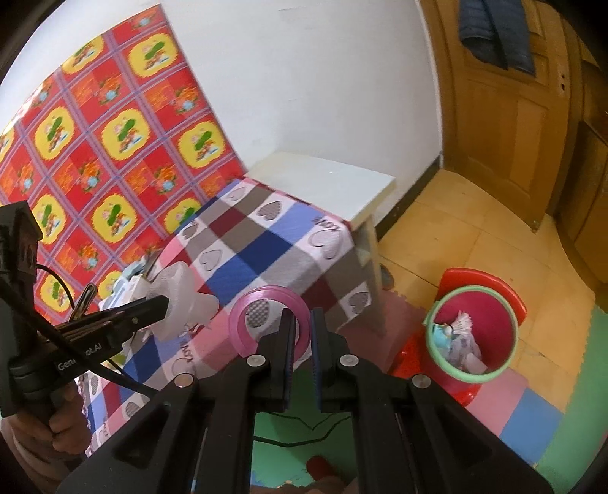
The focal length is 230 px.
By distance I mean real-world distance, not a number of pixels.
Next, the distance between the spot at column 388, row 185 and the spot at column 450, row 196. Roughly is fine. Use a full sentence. The vector from the spot at column 388, row 185 to the spot at column 450, row 196 has a length of 1262 mm.
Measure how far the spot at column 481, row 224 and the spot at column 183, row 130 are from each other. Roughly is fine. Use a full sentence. From the spot at column 481, row 224 to the spot at column 183, row 130 it is 1510 mm.
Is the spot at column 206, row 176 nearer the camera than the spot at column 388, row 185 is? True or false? false
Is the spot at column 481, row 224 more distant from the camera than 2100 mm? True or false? false
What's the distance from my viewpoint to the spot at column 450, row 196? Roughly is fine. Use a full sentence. From the viewpoint of this photo, the spot at column 450, row 196 is 1311 mm away.
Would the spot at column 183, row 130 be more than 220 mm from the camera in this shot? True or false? true
